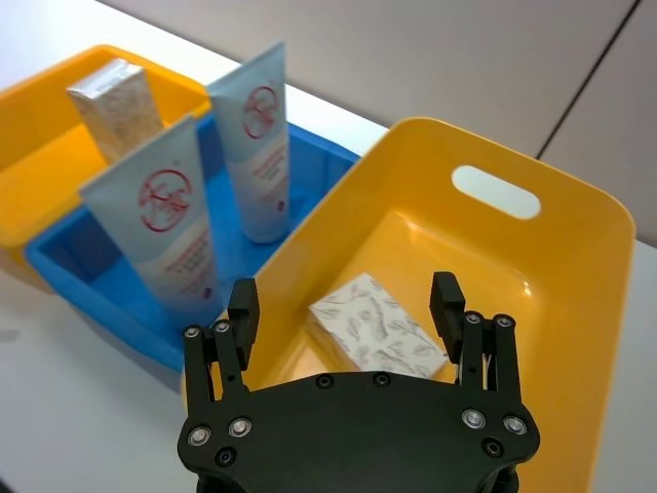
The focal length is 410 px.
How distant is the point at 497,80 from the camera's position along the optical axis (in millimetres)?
384

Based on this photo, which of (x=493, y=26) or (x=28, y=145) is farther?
(x=28, y=145)

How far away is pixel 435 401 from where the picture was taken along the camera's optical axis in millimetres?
111

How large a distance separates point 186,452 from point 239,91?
0.712 feet

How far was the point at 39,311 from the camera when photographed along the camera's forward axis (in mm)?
339

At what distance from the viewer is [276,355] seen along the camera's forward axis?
1.028 feet

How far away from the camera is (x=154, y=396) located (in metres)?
0.31

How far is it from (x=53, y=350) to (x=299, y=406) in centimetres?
30.3

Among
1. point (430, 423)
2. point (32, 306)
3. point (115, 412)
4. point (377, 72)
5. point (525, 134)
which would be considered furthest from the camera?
point (377, 72)

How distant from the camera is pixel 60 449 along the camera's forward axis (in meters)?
0.28

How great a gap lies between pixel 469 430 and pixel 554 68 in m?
0.35

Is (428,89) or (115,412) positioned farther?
(428,89)

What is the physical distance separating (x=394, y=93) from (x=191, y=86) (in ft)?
0.73

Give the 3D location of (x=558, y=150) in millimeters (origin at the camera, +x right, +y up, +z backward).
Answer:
(226, 93, -395)

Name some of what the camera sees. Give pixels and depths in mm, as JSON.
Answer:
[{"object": "yellow bin", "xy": [575, 237], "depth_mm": 303}, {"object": "tubes", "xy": [168, 221], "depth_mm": 238}, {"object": "whitish leaf-print pack", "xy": [378, 329], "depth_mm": 313}]

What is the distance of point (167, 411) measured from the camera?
0.30 metres

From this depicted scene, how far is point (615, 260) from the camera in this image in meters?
0.27

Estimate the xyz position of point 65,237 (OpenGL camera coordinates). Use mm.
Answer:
(-202, 5, -305)
